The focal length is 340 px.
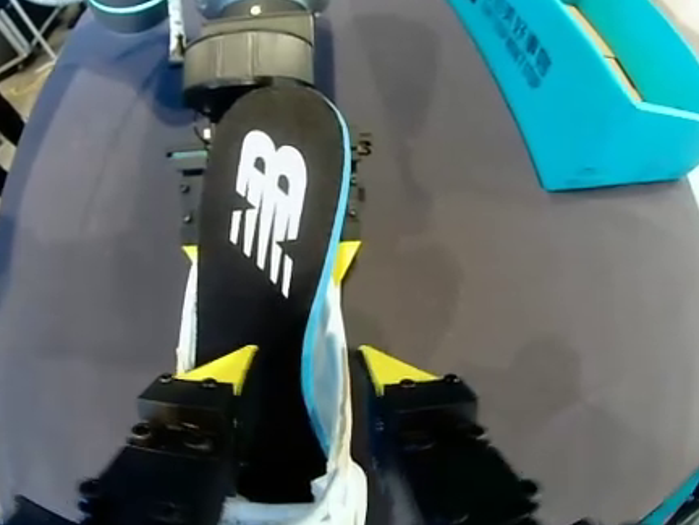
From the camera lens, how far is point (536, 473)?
22.0 centimetres

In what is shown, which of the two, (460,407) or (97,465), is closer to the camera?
(460,407)

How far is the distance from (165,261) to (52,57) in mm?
2469

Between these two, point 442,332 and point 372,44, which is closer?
point 442,332

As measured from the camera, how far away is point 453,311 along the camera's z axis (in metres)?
0.26

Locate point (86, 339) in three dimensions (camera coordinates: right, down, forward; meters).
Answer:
(-0.233, 0.078, 0.236)

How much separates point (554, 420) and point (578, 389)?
0.04 m

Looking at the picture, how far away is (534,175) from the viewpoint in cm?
29.0

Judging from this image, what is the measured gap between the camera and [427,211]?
0.907ft

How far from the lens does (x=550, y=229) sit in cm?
27.6

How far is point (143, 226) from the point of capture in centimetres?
26.6

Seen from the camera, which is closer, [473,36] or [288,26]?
[288,26]

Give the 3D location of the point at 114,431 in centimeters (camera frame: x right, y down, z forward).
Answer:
(-19.5, 15.5, 21.7)

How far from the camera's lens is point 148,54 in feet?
1.07

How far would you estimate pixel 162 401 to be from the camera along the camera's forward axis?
75 millimetres

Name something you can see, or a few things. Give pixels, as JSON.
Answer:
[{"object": "blue underside", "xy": [326, 376]}]

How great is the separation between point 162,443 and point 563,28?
1.121 feet

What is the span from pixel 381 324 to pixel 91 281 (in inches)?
10.27
